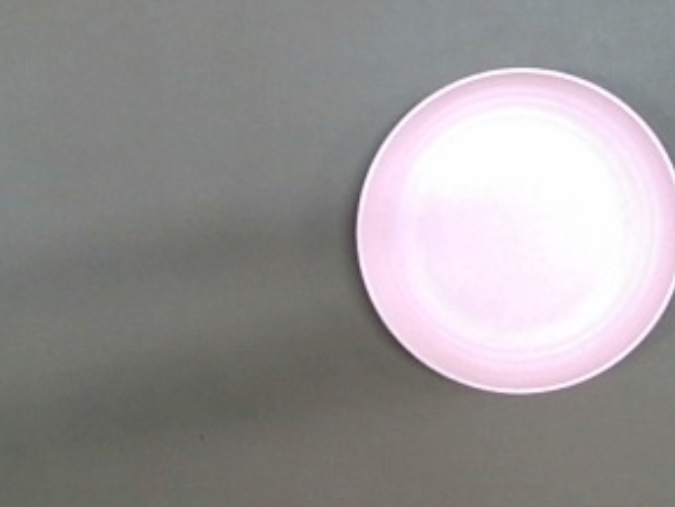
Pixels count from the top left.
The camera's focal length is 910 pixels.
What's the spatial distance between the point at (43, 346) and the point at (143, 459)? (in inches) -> 3.9 in
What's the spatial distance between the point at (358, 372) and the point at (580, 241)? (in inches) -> 6.4 in
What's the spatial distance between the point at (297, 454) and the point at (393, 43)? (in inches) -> 10.7 in
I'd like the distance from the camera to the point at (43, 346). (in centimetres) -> 60.5 cm
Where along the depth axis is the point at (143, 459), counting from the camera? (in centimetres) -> 61.0 cm
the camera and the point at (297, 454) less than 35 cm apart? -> nope
